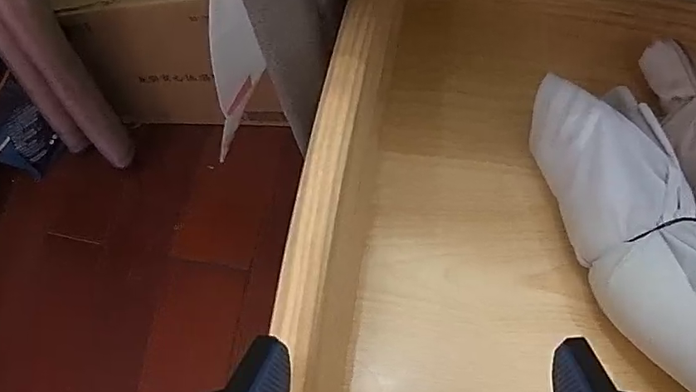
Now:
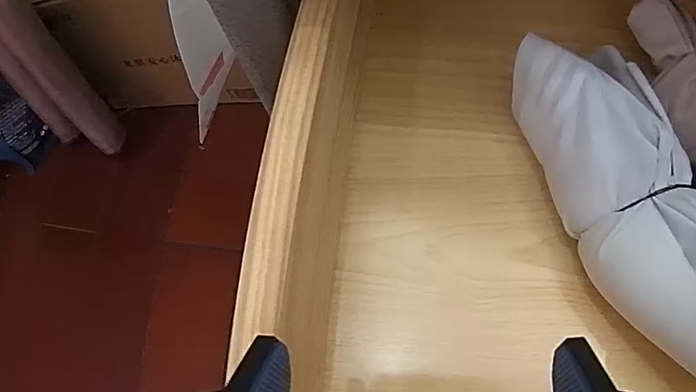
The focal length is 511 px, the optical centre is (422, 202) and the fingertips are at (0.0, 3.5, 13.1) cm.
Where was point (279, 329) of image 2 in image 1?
[312, 342]
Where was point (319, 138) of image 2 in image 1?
[353, 162]
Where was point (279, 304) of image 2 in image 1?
[315, 317]
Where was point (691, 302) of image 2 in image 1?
[695, 326]
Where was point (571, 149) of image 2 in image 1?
[585, 183]
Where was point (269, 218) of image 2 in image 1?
[307, 235]
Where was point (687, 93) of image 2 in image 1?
[692, 133]
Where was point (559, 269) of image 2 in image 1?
[570, 296]
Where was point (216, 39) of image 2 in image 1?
[250, 62]
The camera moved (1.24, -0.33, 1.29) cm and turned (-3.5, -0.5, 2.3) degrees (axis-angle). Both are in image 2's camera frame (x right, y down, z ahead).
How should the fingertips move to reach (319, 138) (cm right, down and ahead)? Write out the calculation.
Match in image 1: (353, 162)
Lens distortion: small
With the camera's turn undone = (353, 162) rotated by (3.5, 0.5, -2.3) degrees = (355, 133)
Disparity in x = 355 - 319 = 36 px
Pixels from centre = 355 - 422 = -67 px
Depth = (focal length · move right - pixels from centre · move ahead) / disparity = (511 · 1.24 - (-67) · 1.29) / 36 = (633.64 - (-86.43)) / 36 = 720.07 / 36 = 20.0 cm
Right of the camera = (x - centre x) · depth / focal length = (319 - 422) · 20.0 / 511 = -4.0 cm
Down from the camera = (y - centre y) · depth / focal length = (138 - 202) · 20.0 / 511 = -2.5 cm
Offset = (right, down, depth) - fingertips = (-4.0, -2.5, 20.0) - (0.0, 3.5, 13.1) = (-4.0, -6.0, 6.9) cm
Would closing now pinch that exact spot? no
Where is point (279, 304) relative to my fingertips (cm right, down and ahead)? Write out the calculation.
Match in image 1: (315, 317)
Lens distortion: small
With the camera's turn undone = (315, 317) rotated by (3.5, 0.5, -2.3) degrees = (325, 288)
Disparity in x = 325 - 279 = 46 px
Pixels from centre = 325 - 422 = -97 px
Depth = (focal length · move right - pixels from centre · move ahead) / disparity = (511 · 1.24 - (-97) · 1.29) / 46 = (633.64 - (-125.13)) / 46 = 758.77 / 46 = 16.5 cm
Right of the camera ≈ -4.8 cm
Down from the camera ≈ 3.4 cm
Offset = (right, down, depth) - fingertips = (-4.8, 3.4, 16.5) - (0.0, 3.5, 13.1) = (-4.8, -0.1, 3.4) cm
Would closing now pinch that exact spot? no
